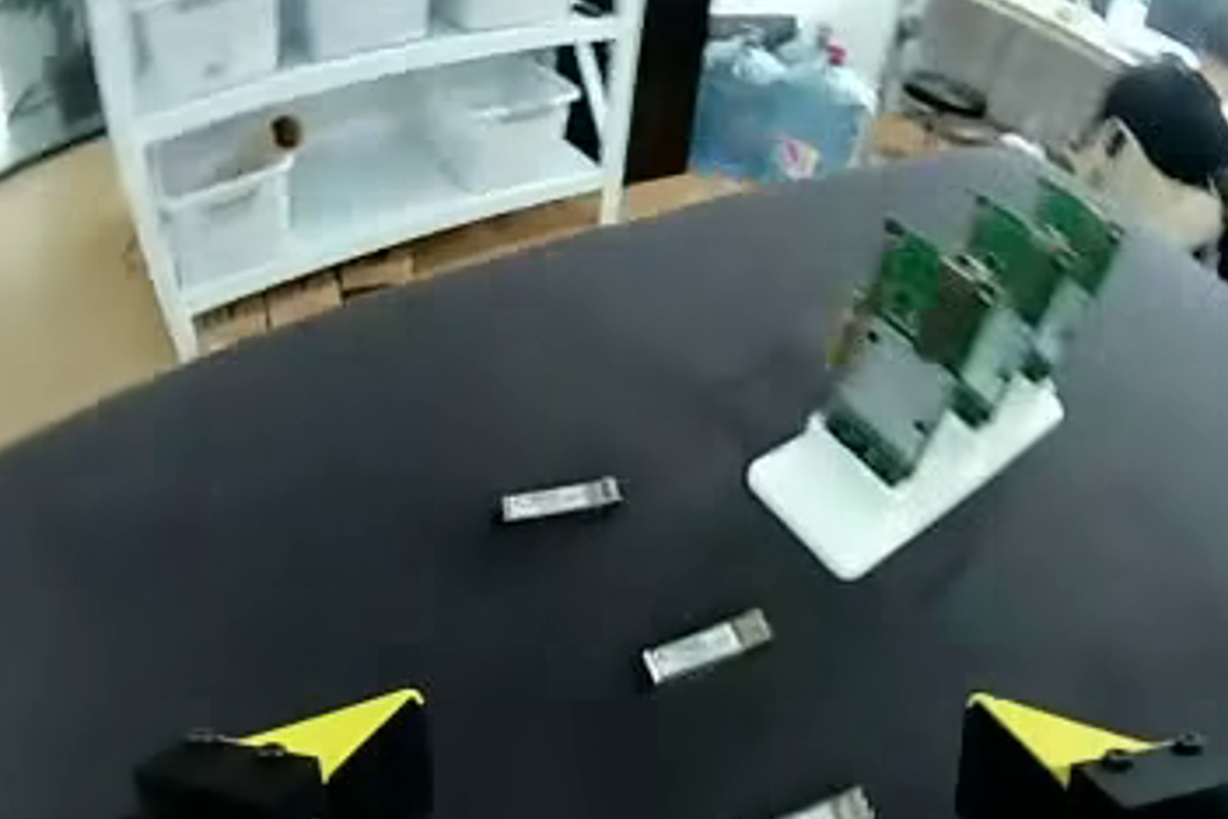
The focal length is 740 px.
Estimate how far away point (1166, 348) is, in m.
0.55
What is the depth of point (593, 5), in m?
1.64
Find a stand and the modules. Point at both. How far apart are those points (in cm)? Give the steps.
Stand: at (897, 505), depth ≈ 38.0 cm
Modules: at (715, 645), depth ≈ 30.4 cm
Gap in the image plane ≈ 11.2 cm
Depth gap = 38.0 − 30.4 = 7.6 cm
Straight-line distance = √(gap in the image plane² + depth gap²) = √(11.2² + 7.6²) = 13.5 cm
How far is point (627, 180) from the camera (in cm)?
208.0
